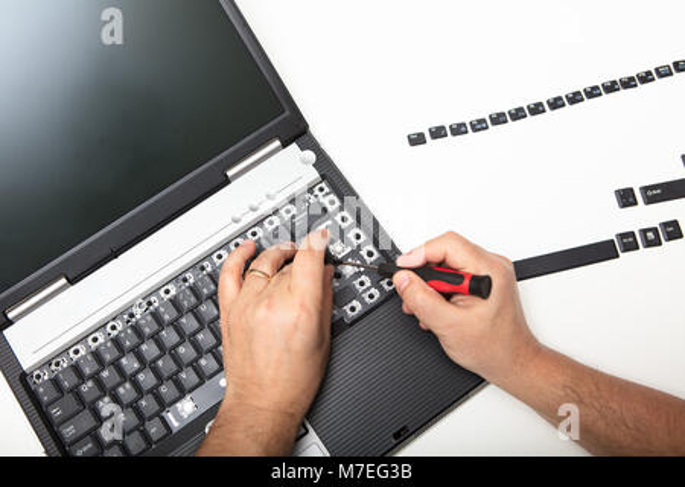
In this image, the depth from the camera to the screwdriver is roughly 56cm.
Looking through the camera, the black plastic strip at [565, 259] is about 62cm away.
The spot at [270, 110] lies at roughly 61cm from the camera.
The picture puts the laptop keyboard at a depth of 59cm.
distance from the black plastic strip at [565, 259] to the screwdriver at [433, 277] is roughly 13cm
